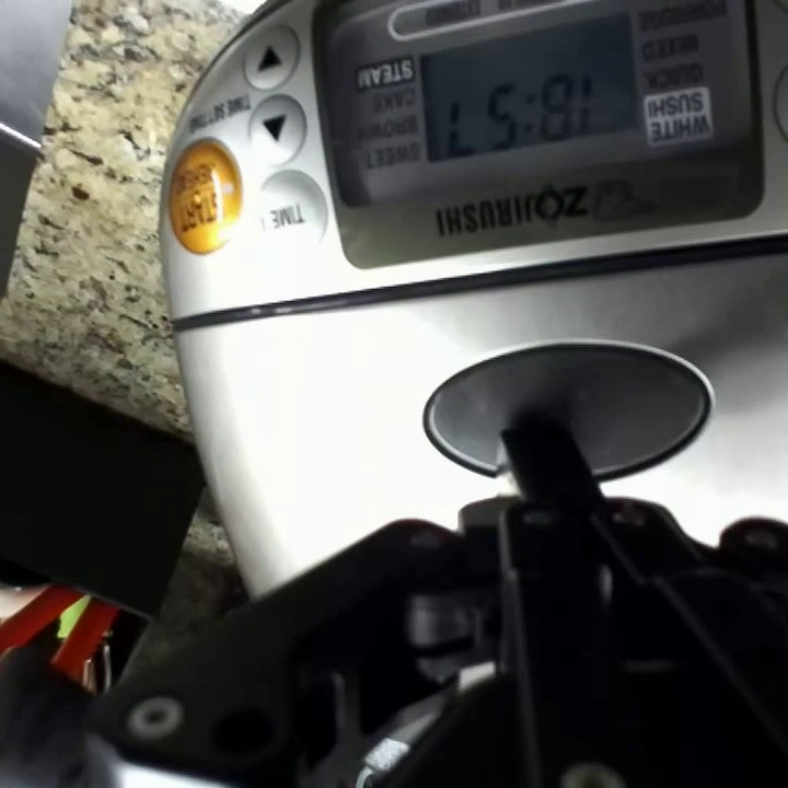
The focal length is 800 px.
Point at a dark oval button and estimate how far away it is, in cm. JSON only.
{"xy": [634, 401], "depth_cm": 16.8}
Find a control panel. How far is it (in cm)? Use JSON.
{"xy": [536, 122], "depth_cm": 16.0}
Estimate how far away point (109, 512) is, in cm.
41.3
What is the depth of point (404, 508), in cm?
19.4
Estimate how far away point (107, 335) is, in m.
0.437
